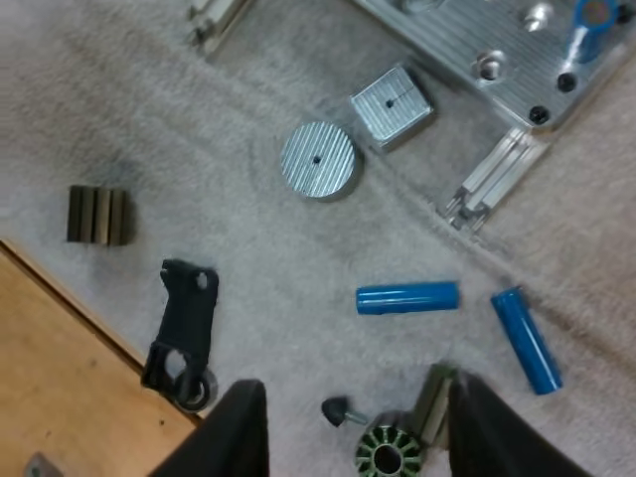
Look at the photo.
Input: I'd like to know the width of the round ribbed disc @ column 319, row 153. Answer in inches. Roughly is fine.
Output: Somewhere near 2 in.
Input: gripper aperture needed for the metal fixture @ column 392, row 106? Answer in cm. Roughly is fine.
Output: It's about 4 cm across.
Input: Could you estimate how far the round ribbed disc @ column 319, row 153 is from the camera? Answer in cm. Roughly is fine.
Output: The depth is 39 cm.
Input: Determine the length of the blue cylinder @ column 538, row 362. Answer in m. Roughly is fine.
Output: Around 0.07 m, longest side.
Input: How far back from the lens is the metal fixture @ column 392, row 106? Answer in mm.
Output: 379 mm, roughly.
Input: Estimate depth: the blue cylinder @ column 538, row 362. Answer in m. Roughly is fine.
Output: Roughly 0.37 m.
